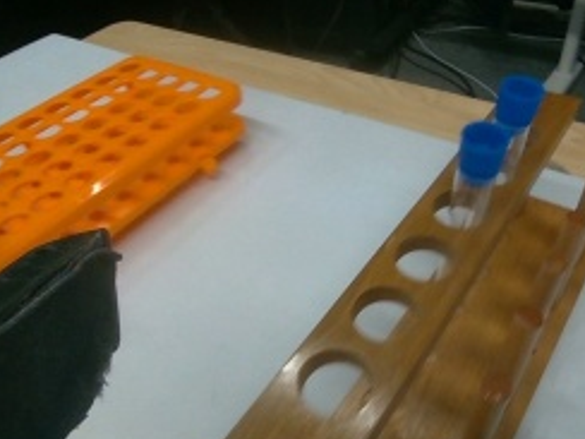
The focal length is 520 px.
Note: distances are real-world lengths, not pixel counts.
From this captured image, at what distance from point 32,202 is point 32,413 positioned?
10.47 inches

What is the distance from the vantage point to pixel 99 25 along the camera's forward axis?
141.7 centimetres

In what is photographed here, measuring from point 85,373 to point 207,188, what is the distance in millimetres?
300

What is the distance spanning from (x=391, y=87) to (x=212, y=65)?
0.642 feet

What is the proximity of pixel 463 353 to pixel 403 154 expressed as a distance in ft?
0.57

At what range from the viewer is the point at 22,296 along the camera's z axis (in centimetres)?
6.7

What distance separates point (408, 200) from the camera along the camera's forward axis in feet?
1.11

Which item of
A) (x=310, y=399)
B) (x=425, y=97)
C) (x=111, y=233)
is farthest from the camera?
(x=425, y=97)

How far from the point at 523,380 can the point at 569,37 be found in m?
1.57

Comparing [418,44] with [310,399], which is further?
[418,44]

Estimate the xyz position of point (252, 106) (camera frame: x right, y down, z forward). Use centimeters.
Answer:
(-3.3, -9.6, 44.7)

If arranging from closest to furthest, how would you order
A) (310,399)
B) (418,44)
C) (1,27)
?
(310,399) → (1,27) → (418,44)

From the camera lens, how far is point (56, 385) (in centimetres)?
7.1

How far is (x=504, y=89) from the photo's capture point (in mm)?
192

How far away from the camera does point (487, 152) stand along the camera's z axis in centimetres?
16.9

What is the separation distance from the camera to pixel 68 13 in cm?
131.8

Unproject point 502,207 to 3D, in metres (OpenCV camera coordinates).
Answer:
(0.083, -0.005, 0.203)

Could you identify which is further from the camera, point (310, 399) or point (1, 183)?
point (1, 183)

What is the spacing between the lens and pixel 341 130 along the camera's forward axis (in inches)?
15.90

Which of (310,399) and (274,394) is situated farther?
(310,399)

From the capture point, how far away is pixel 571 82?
1564 mm

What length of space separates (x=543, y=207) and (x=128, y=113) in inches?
10.84

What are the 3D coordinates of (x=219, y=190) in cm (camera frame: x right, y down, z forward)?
(-5.1, -2.0, 36.9)
